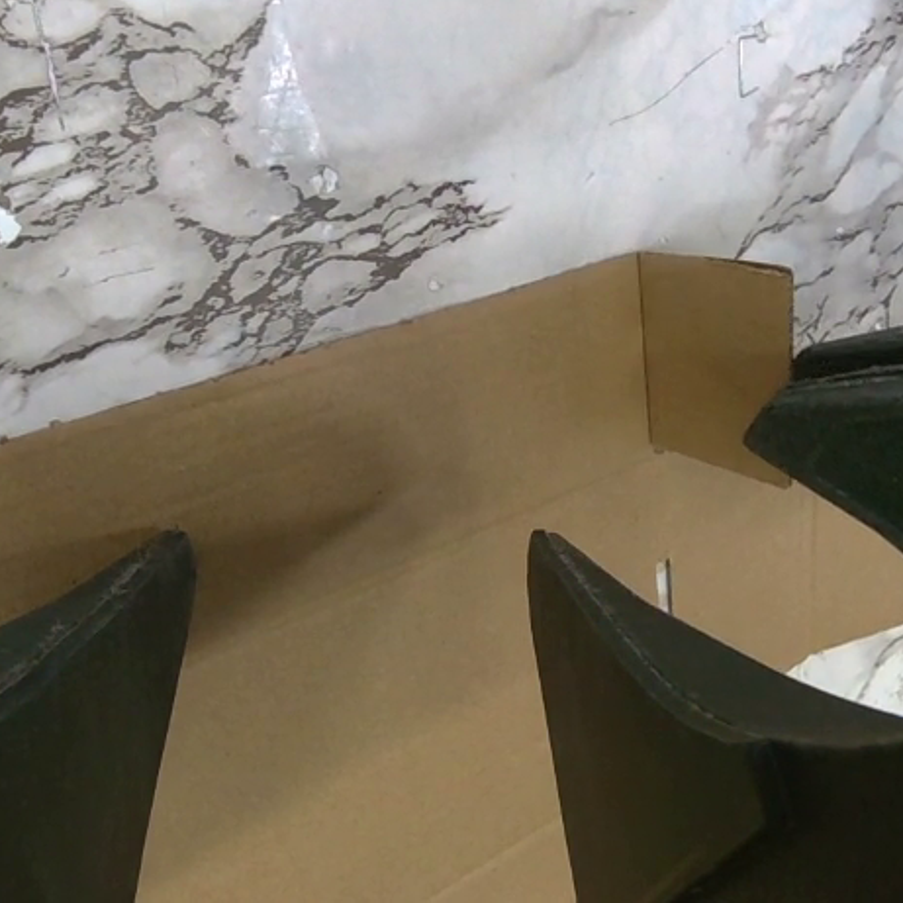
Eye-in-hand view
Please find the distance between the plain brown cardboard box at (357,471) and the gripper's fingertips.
roughly 0.9 in

